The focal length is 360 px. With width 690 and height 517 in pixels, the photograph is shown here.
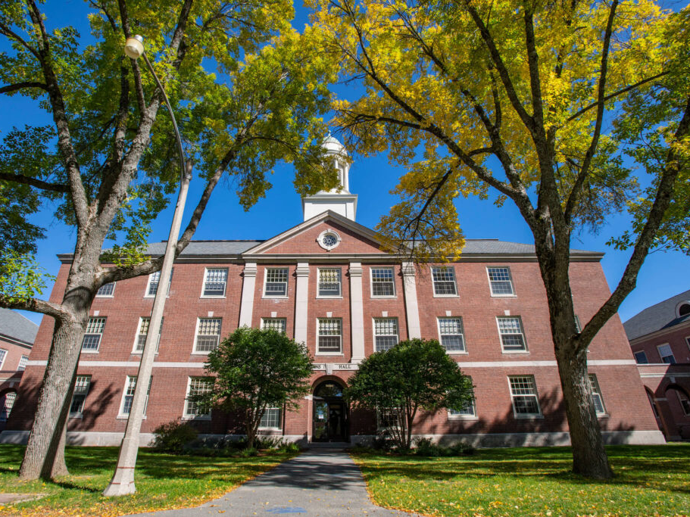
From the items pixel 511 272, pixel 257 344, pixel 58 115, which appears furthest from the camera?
pixel 511 272

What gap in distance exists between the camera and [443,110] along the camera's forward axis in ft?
35.5

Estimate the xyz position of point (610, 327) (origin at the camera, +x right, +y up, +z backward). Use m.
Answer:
(14.98, -3.91, -21.35)

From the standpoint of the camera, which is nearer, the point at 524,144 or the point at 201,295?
the point at 524,144

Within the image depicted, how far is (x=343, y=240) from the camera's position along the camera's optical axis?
22.8 meters

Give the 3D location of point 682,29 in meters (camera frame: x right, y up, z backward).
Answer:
(7.75, 5.27, -8.76)

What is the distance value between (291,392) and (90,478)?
9.16 m

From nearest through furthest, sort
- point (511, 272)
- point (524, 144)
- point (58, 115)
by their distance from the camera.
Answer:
point (58, 115) → point (524, 144) → point (511, 272)

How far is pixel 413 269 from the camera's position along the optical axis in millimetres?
21680

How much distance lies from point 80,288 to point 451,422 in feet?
57.6

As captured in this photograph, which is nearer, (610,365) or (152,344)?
(152,344)

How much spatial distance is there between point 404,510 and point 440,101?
1013 cm

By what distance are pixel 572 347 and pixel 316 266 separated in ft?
51.5

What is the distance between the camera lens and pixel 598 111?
862 centimetres

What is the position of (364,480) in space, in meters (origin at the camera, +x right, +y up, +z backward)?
(0.44, -5.12, -8.44)

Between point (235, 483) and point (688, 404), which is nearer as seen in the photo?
point (235, 483)

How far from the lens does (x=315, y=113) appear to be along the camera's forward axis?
12.6 metres

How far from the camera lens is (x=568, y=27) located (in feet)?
30.6

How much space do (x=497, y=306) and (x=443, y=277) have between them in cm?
343

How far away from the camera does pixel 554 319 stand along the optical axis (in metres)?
8.38

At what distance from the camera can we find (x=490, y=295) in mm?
21672

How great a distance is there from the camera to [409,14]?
403 inches

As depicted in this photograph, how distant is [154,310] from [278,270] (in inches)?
613
